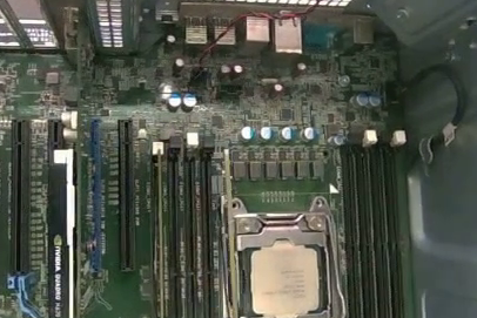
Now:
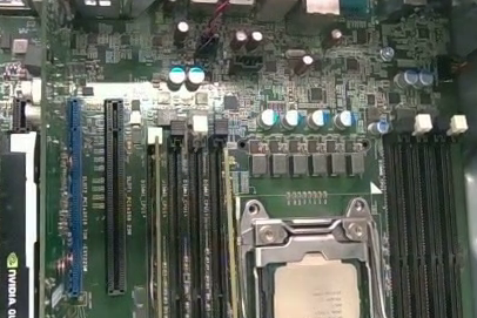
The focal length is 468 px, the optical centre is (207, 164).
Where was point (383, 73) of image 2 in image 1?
[341, 96]
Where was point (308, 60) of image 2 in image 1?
[278, 87]
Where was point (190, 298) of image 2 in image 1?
[185, 275]
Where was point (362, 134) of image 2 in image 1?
[323, 145]
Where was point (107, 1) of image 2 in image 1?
[120, 44]
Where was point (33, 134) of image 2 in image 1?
[70, 150]
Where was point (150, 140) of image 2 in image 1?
[154, 151]
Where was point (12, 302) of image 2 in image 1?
[58, 269]
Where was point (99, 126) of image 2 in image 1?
[113, 140]
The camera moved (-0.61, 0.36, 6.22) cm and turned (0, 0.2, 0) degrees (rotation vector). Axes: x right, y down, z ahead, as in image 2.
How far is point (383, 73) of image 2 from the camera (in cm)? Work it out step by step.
In image 1: (341, 96)
Lens distortion: small
Without the rotation = (341, 96) rotated by (0, -0.2, 0) degrees = (339, 96)
Disparity in x = 339 - 383 = -44 px
Pixels from centre = 339 - 207 = 132 px
Depth = (focal length · move right - pixels from centre · move ahead) / disparity = (468 · (-0.61) - 132 · 6.22) / (-44) = (-285.48 - 821.04) / (-44) = -1106.52 / (-44) = 25.1 cm
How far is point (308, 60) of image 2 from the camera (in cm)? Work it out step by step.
In image 1: (278, 87)
Lens distortion: small
Without the rotation = (278, 87) rotated by (0, -0.2, 0) degrees = (276, 87)
Disparity in x = 276 - 308 = -32 px
Pixels from centre = 276 - 207 = 69 px
Depth = (focal length · move right - pixels from centre · move ahead) / disparity = (468 · (-0.61) - 69 · 6.22) / (-32) = (-285.48 - 429.18) / (-32) = -714.66 / (-32) = 22.3 cm
